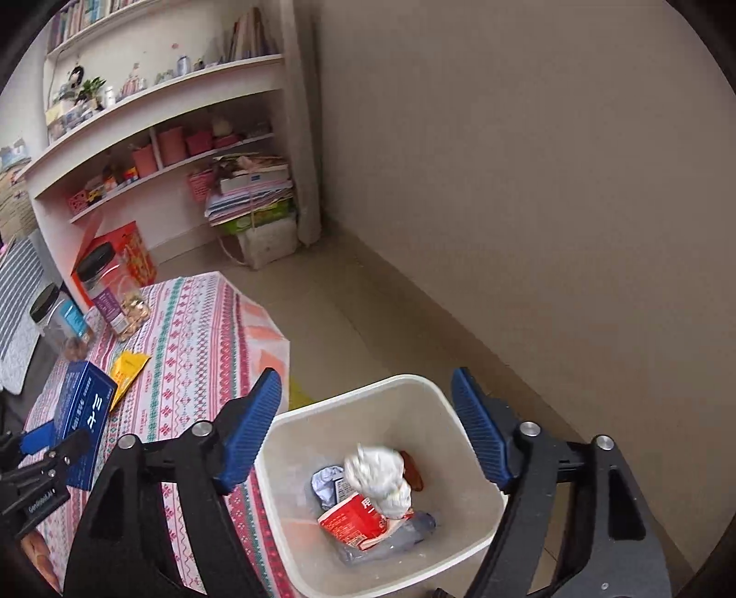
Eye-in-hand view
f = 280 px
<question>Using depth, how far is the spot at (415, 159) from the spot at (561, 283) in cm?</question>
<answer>39.8</answer>
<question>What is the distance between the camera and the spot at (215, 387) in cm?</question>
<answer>32.7</answer>
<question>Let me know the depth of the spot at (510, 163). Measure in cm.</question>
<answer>37.1</answer>
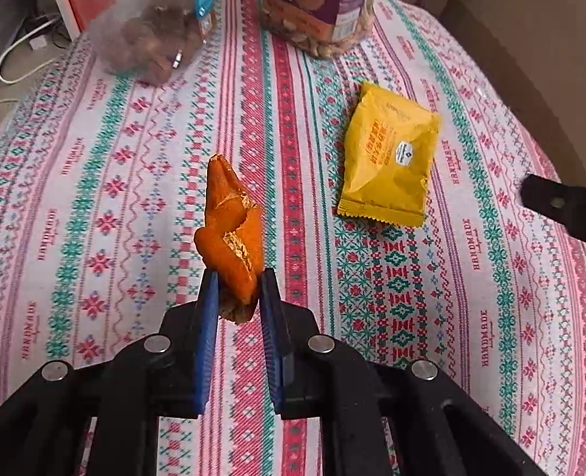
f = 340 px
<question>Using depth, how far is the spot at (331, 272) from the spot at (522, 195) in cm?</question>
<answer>12.9</answer>
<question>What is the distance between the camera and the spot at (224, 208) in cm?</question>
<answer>13.6</answer>
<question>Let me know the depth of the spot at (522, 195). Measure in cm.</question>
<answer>16.1</answer>
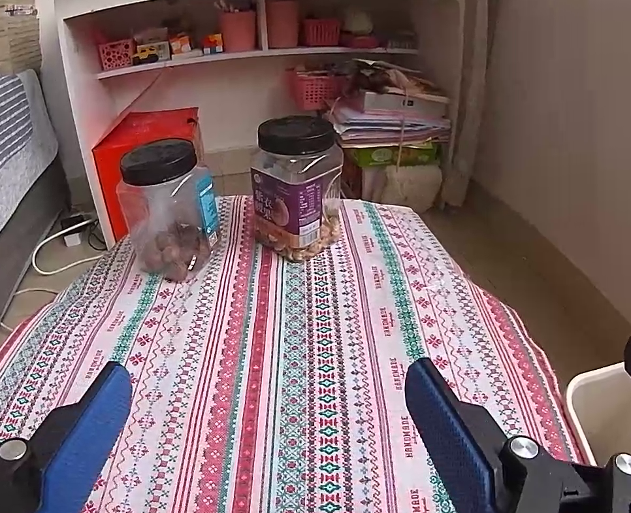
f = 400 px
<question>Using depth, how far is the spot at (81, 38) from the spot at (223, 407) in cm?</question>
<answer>95.0</answer>
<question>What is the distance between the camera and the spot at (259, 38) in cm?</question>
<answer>103.4</answer>
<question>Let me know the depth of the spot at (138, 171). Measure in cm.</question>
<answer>41.0</answer>
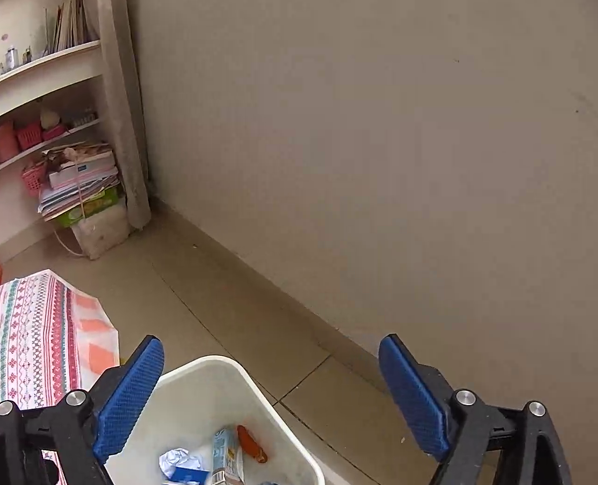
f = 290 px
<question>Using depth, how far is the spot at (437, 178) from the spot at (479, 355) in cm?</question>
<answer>27.1</answer>
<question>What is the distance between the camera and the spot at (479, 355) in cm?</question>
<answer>35.2</answer>
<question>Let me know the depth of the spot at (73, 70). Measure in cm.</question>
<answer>55.2</answer>
